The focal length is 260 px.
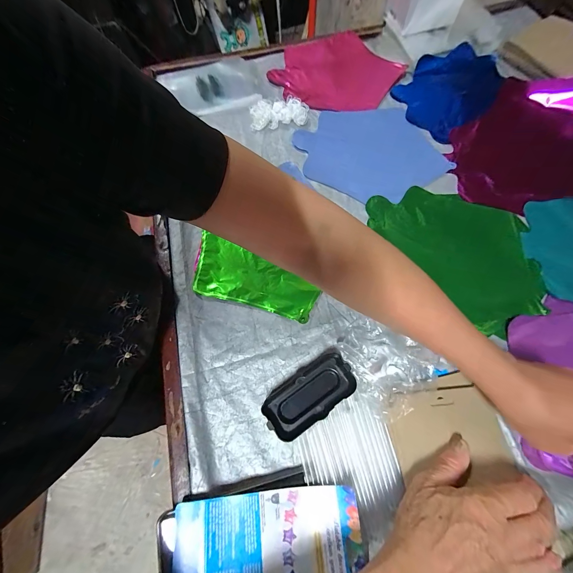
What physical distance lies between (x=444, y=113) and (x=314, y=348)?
51.2cm

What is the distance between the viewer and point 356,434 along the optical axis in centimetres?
29.8

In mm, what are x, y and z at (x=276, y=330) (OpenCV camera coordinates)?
(-13, 60, 349)

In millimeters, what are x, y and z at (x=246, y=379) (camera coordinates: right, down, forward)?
(-51, 118, 328)

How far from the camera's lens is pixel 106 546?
0.82 m

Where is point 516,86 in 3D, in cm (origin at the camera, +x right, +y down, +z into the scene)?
(43.9, -38.2, 49.4)

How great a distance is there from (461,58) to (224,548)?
85.4 centimetres

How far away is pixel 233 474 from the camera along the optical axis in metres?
0.29

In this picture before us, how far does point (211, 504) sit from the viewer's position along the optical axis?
0.867 ft

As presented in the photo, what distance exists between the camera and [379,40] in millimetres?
547

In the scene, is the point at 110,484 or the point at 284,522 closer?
the point at 284,522

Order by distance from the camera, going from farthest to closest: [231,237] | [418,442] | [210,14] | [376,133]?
[210,14] → [376,133] → [418,442] → [231,237]

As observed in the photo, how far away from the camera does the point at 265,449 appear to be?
0.984 ft

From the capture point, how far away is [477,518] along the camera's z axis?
0.22 m

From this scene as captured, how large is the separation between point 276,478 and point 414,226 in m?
0.39

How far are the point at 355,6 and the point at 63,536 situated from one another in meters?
1.69

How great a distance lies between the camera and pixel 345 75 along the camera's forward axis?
529 millimetres

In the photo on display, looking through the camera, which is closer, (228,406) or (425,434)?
(228,406)

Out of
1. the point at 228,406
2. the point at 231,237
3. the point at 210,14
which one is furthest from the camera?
the point at 210,14

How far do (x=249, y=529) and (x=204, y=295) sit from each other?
0.876 ft

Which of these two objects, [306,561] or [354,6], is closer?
[306,561]

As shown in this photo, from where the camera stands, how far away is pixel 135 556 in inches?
31.72

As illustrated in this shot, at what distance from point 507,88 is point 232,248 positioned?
607 mm
